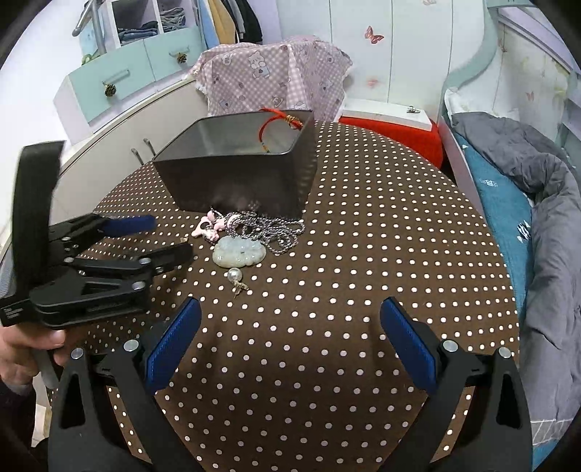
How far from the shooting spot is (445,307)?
0.128 metres

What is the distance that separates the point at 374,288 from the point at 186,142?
0.781ft

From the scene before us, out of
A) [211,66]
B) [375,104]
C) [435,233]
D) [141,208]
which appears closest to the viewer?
[435,233]

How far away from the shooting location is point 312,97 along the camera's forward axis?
0.862 metres

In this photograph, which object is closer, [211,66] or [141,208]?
[141,208]

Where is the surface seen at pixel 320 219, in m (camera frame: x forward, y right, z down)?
(0.195, 0.027, -0.015)

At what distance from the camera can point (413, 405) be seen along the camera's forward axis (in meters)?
0.091

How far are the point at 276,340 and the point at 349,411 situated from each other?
0.216 ft

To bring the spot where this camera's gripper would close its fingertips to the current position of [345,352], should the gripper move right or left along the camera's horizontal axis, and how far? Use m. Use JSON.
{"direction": "right", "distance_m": 0.033}

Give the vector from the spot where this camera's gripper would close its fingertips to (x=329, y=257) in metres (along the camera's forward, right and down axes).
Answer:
(0.040, 0.029, -0.021)

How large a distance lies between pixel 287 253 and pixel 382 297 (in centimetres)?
8.0

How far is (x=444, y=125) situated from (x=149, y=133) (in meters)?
1.569

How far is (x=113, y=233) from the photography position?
0.568ft

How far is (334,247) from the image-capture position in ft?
0.572

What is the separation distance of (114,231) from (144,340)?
0.166 metres

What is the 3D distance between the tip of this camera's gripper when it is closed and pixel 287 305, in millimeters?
23

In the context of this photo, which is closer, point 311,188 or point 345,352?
point 345,352

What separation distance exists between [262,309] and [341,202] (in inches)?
4.75

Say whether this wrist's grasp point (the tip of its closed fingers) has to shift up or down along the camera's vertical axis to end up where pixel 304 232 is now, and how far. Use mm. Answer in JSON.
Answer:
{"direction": "up", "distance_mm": 40}

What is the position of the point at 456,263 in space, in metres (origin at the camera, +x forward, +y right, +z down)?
(0.148, 0.140, 0.022)

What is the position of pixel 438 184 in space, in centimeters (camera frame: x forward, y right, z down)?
(20.8, 16.8, -5.8)

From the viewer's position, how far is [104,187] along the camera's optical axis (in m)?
0.565

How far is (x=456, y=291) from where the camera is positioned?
0.133 meters

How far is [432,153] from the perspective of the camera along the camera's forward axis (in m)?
1.075

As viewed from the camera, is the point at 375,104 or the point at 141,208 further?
the point at 375,104

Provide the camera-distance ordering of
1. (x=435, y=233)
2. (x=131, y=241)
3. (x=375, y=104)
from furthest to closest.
(x=375, y=104)
(x=131, y=241)
(x=435, y=233)

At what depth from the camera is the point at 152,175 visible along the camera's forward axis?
0.299 metres
